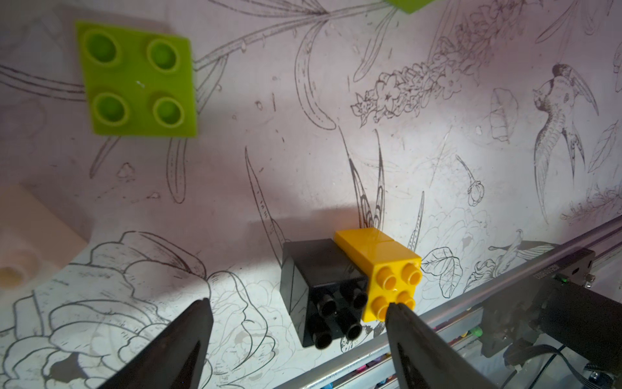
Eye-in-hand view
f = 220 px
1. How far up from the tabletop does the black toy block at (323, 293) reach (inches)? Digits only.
1.7
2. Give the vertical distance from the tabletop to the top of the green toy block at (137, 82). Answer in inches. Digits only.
1.0
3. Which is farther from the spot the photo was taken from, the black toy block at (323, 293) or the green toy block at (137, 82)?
black toy block
